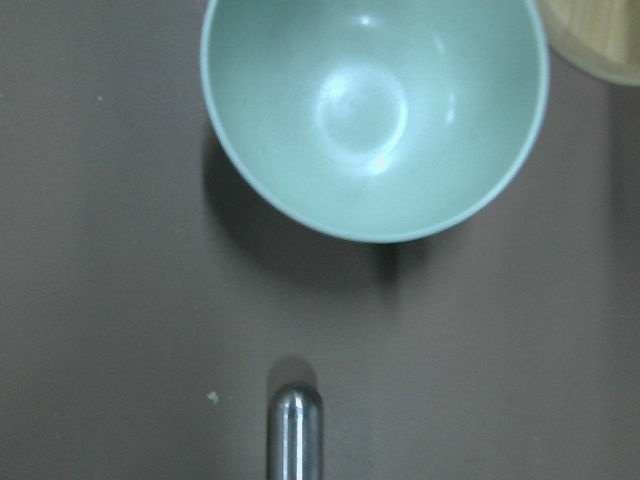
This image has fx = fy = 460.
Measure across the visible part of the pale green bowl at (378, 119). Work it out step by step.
Real span: about 12.6 cm
Edges: (212, 121), (541, 121)
Span in pixels = 541 - 212 = 329 px
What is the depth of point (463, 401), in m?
0.23
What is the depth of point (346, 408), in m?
0.23
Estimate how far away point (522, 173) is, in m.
0.24
